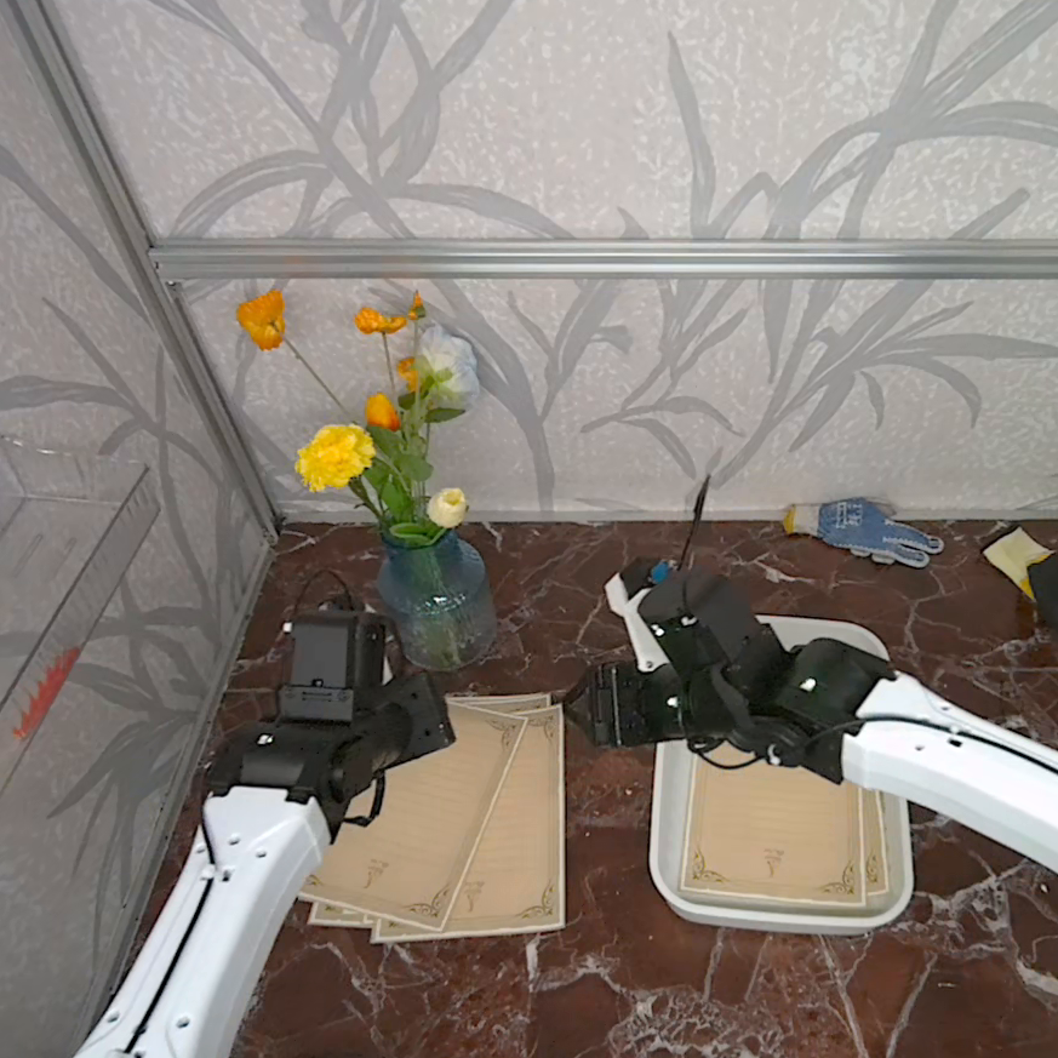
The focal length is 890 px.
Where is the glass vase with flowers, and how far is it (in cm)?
(440, 605), 100.0 cm
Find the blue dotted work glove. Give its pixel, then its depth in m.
(848, 524), 1.203 m
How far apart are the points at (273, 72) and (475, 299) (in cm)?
28.4
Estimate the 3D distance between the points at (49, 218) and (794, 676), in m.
0.81
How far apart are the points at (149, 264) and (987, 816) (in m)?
0.97
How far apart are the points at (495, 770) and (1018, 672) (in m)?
0.63
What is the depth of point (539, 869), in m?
0.91
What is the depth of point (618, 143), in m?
0.89
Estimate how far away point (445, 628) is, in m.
1.04
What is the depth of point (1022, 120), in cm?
87.3
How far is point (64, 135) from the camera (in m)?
0.84
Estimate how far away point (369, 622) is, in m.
0.63
